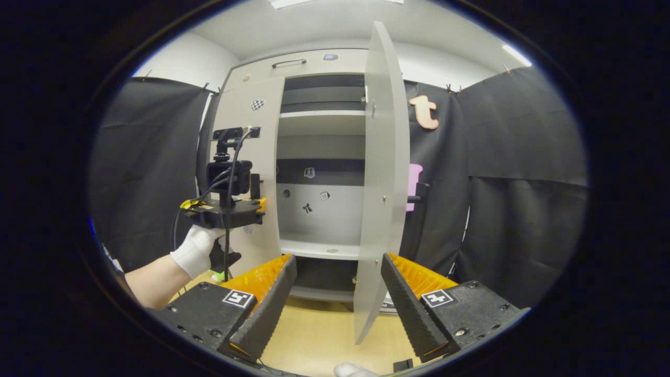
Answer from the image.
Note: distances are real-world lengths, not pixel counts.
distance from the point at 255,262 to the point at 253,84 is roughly 673 mm
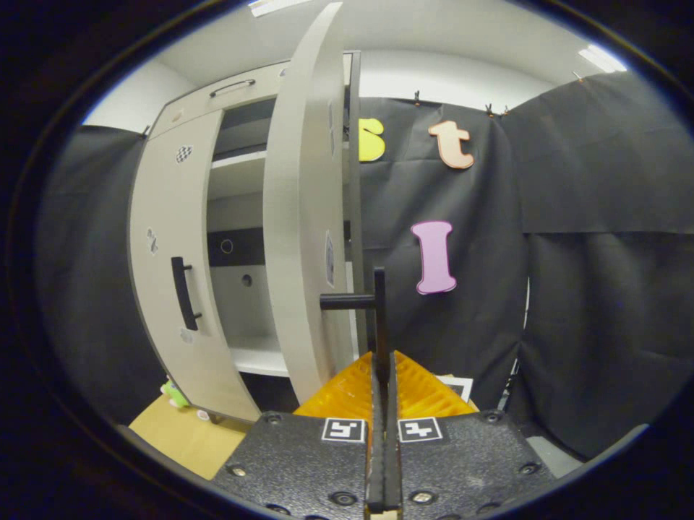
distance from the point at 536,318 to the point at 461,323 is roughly 361 mm
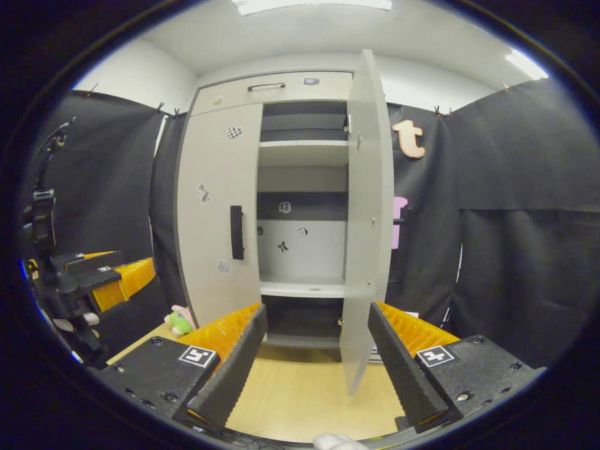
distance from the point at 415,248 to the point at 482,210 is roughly 465 mm
